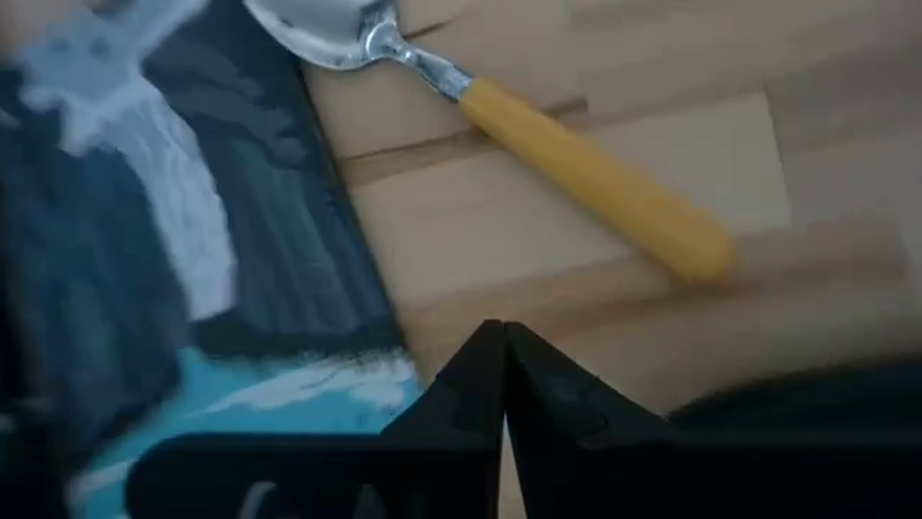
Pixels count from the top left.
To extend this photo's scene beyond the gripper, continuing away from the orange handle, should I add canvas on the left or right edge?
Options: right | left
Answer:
left
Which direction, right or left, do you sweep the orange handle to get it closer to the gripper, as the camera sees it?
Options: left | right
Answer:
left
